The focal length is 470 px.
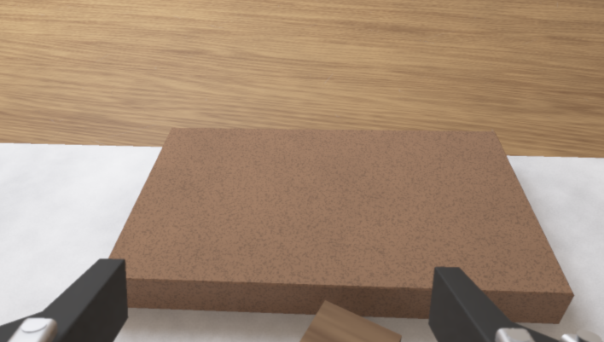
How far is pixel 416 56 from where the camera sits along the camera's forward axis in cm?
50.7

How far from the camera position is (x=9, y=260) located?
29.3 centimetres

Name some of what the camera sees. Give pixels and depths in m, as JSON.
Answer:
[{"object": "box", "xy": [335, 224], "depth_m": 0.275}]

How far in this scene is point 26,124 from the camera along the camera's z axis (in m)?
0.418

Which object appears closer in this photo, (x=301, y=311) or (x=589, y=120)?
(x=301, y=311)

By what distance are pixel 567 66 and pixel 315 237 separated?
37.0 cm

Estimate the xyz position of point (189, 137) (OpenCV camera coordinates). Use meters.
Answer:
(-0.084, -0.025, 0.348)

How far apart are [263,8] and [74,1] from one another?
0.285 meters

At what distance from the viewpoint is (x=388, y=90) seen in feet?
1.479

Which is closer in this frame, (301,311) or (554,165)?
(301,311)

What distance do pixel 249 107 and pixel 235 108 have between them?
0.53 inches

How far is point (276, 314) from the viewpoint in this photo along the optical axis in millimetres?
259

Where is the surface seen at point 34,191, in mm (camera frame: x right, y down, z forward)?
(-198, 15, 344)

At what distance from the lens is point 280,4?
0.643 m

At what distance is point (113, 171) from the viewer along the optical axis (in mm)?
360

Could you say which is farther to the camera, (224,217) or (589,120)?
(589,120)

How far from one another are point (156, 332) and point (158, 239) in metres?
0.050

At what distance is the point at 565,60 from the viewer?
1.613 feet
